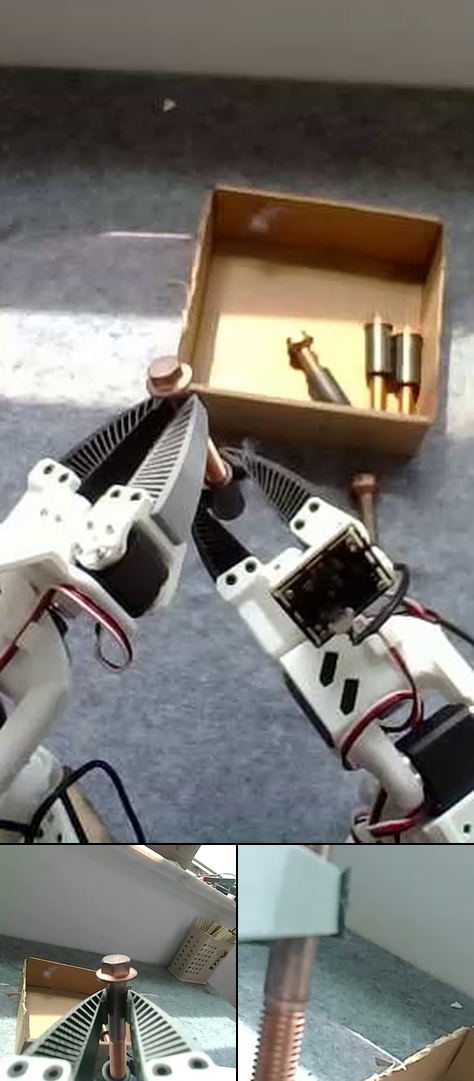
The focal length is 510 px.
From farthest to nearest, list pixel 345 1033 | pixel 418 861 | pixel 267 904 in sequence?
1. pixel 418 861
2. pixel 345 1033
3. pixel 267 904

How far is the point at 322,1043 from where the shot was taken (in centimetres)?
36.5

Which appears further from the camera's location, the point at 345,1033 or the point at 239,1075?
the point at 345,1033

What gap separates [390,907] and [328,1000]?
5.92 inches

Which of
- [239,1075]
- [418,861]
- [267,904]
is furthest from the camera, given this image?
[418,861]

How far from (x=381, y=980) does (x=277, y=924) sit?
1.296ft

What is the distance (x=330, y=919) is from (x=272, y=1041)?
28 millimetres

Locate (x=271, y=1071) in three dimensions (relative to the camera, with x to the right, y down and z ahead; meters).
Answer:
(-0.018, 0.023, 0.106)

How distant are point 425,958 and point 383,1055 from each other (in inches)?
6.70

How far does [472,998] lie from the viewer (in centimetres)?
49.9

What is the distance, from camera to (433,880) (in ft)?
1.632

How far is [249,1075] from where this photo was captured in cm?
31.0

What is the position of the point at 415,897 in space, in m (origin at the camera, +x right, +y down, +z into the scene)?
(0.056, -0.062, 0.511)

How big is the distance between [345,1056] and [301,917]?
0.907ft

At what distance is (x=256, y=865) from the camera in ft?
0.255

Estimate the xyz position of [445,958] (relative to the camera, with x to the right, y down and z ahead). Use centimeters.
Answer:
(8.5, -0.4, 51.0)

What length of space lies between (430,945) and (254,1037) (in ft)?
0.759

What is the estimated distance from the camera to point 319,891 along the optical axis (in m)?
0.099

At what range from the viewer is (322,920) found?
0.336 ft

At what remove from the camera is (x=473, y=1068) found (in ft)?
1.114

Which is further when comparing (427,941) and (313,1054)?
(427,941)

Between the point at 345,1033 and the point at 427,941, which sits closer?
the point at 345,1033

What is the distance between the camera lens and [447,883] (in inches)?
19.31
